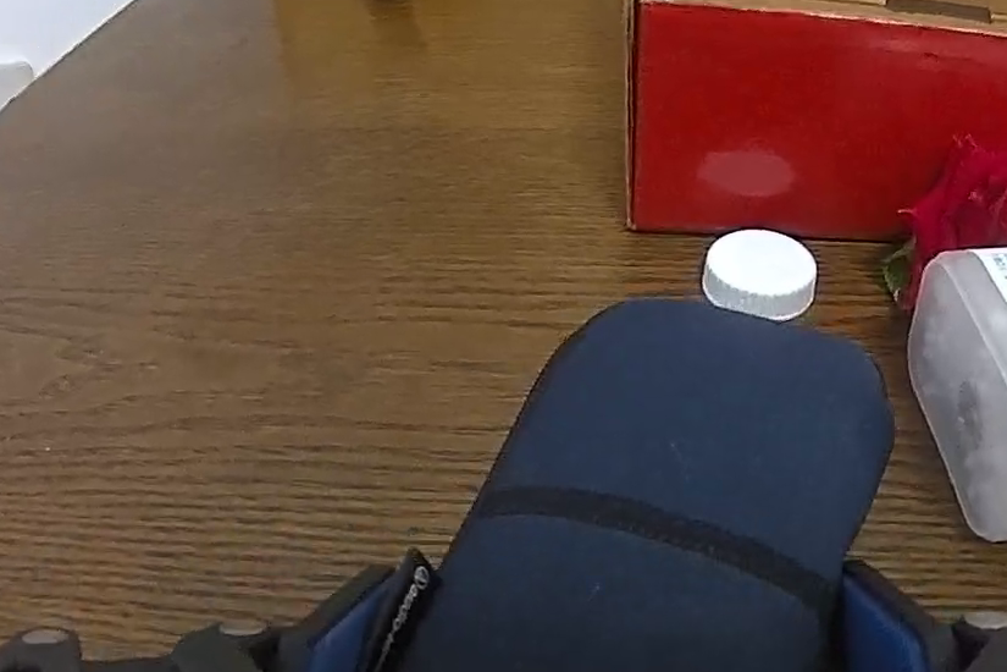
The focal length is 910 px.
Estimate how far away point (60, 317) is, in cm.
22.7
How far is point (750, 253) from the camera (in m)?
0.23
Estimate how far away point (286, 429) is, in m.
0.20
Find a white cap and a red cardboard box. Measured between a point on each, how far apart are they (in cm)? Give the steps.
White cap: at (757, 270), depth ~ 23.1 cm
Red cardboard box: at (818, 32), depth ~ 21.2 cm
Difference across the image ~ 6.0 cm
Depth difference = 23.1 - 21.2 = 1.9 cm
Distance = sqrt(difference across the image**2 + depth difference**2) = sqrt(6.0**2 + 1.9**2) = 6.3 cm
